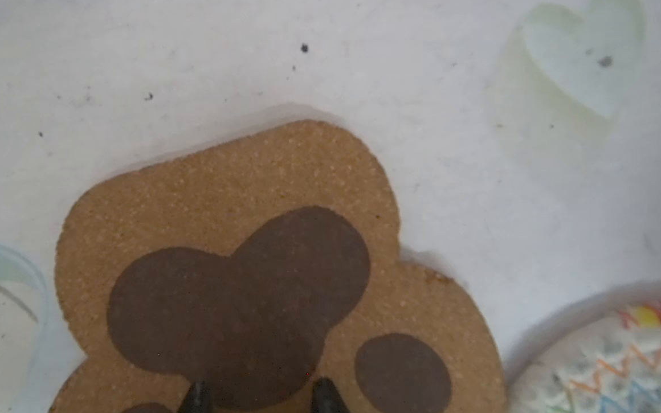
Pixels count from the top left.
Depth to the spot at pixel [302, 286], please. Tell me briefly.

100 mm or so.

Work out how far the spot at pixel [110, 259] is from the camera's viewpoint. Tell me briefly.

91 mm, roughly.

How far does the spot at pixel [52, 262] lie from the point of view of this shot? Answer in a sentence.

I'd estimate 95 mm.

